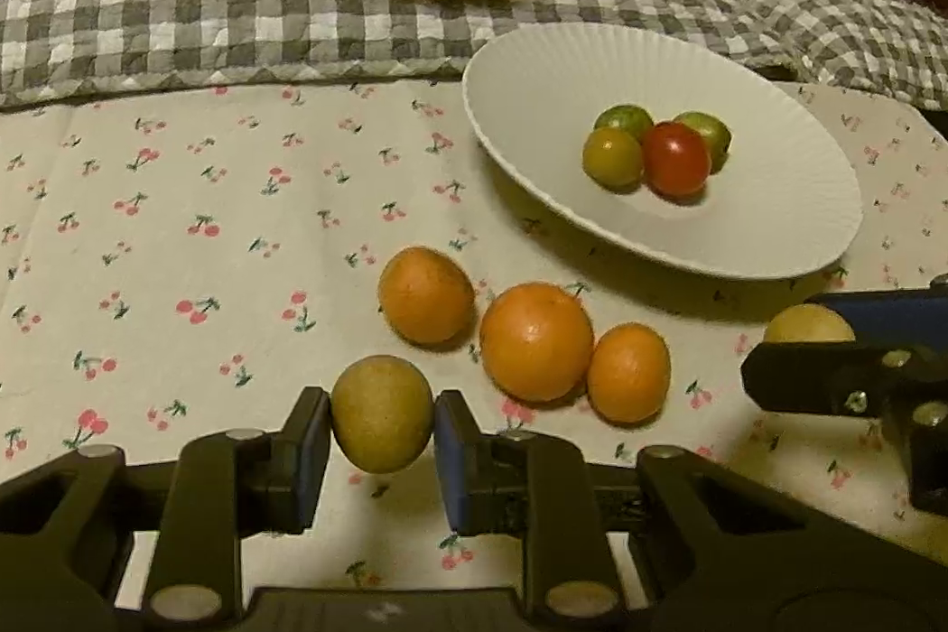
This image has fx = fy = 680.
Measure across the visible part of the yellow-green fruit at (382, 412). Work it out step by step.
Real size ≈ 2.8 cm
Edge pixels: (378, 355), (388, 474)
Size in pixels = √((388 − 378)² + (474 − 355)²) = 119 px
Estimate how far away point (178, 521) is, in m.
0.08
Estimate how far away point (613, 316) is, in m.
0.26
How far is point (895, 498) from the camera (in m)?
0.20
